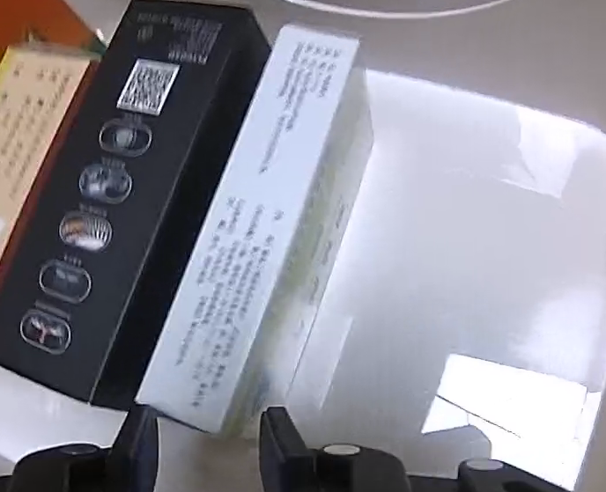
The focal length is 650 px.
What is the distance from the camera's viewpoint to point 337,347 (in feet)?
0.81

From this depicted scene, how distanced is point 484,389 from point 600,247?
0.07m

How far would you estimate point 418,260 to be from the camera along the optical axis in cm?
24.8

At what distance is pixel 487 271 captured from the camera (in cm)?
24.2

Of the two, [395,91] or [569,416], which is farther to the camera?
[395,91]

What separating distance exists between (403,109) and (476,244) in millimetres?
62

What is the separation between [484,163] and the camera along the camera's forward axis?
0.25m

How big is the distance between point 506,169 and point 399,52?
6.2 centimetres

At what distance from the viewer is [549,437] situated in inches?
8.79

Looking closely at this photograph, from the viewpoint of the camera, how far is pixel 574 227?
0.24m

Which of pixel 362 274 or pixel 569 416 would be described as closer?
pixel 569 416

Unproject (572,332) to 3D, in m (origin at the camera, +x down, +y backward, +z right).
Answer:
(0.031, -0.228, 0.101)

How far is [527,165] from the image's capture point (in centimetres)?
24.7

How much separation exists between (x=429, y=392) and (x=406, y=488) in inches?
6.07

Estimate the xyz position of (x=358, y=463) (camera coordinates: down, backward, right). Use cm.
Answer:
(3.2, -9.4, 0.9)

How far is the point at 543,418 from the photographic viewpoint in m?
0.23

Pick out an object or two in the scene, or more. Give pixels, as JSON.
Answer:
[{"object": "white carton", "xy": [265, 224]}]
